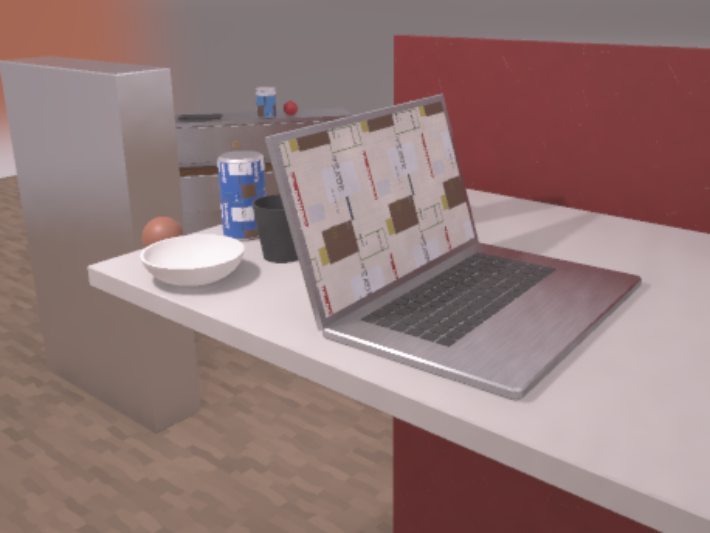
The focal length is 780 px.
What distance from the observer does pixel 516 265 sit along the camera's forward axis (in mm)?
993

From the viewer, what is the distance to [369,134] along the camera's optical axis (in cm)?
91.7

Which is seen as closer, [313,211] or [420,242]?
[313,211]

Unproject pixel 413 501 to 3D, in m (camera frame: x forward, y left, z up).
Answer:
(1.777, -0.131, -0.530)

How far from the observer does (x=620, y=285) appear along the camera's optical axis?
36.44 inches

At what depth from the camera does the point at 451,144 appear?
3.448 feet

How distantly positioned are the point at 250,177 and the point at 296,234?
320 mm

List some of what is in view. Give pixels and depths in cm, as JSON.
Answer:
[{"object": "laptop", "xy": [427, 256], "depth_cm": 98.3}, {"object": "cup", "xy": [273, 230], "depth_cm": 102.4}, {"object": "bowl", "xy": [193, 256], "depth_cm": 104.2}, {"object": "can", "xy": [241, 192], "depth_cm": 110.7}]

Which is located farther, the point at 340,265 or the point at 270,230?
the point at 270,230

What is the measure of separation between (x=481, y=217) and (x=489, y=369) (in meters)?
0.524

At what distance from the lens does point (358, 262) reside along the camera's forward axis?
0.881 m

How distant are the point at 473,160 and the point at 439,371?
29.10 inches

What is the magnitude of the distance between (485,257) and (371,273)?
0.196m

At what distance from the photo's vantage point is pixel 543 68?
1.274m

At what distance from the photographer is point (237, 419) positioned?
2405mm

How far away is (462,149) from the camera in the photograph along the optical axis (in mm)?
1422

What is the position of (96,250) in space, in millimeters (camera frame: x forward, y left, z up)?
(2260, 752, 48)

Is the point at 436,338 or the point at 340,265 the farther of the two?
the point at 340,265
